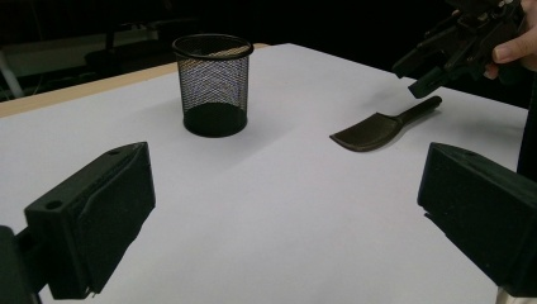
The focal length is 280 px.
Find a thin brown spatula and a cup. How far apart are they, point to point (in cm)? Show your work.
Thin brown spatula: pixel (371, 133), depth ~ 36.1 cm
Cup: pixel (212, 120), depth ~ 32.1 cm
Difference in the image plane ~ 20.2 cm
Depth difference = 36.1 - 32.1 = 4.0 cm
Total distance = sqrt(difference in the image plane**2 + depth difference**2) = sqrt(20.2**2 + 4.0**2) = 20.6 cm
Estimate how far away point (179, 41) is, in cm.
31.2
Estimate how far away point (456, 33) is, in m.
0.349
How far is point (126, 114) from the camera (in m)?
0.364
